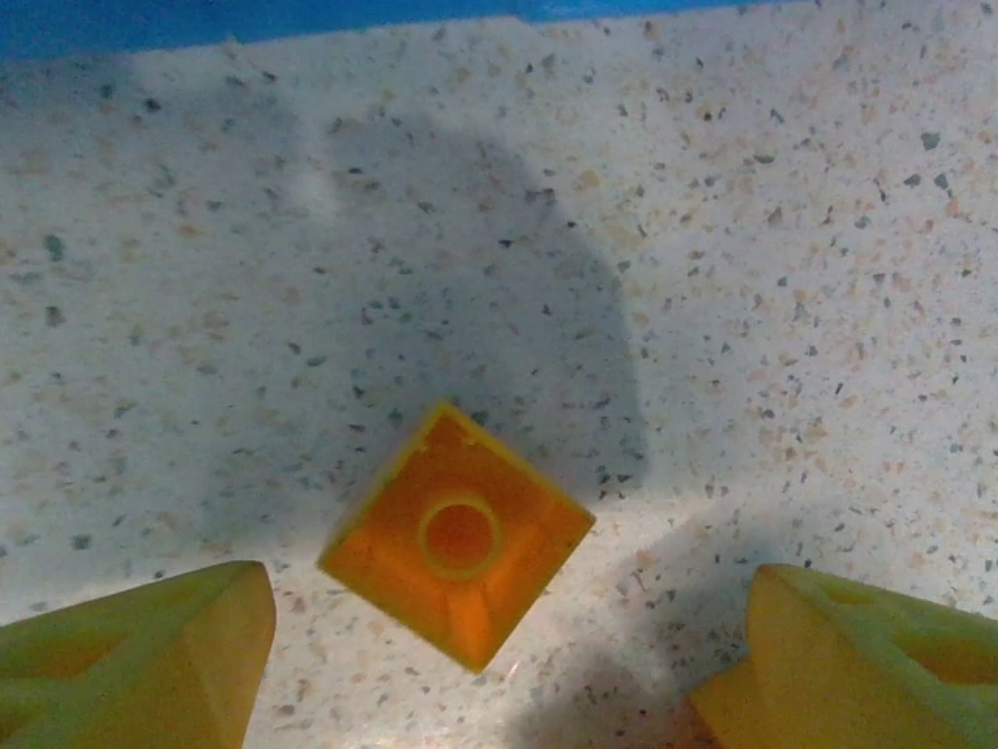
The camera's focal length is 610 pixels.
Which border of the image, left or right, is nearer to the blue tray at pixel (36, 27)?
left
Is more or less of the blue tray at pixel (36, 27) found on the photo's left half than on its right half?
more
